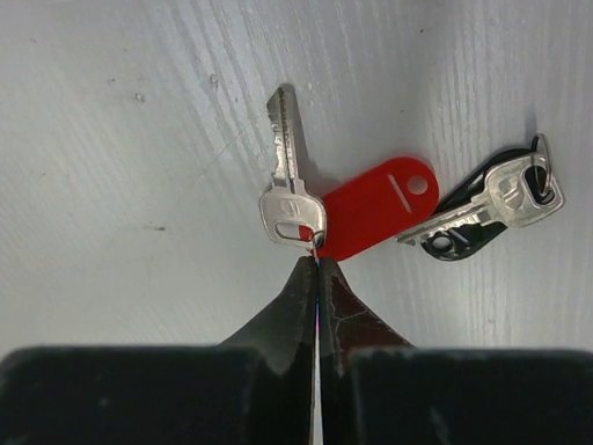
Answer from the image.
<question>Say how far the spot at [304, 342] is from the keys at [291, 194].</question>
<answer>7.7 cm.</answer>
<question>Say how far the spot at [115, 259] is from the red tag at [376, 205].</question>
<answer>10.8 cm.</answer>
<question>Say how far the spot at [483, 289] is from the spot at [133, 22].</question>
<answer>14.5 cm.</answer>
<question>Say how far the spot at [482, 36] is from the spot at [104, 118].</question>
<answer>11.7 cm.</answer>
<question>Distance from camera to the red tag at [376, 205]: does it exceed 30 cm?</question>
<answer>No.</answer>
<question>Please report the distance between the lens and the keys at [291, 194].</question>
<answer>15.1 cm.</answer>
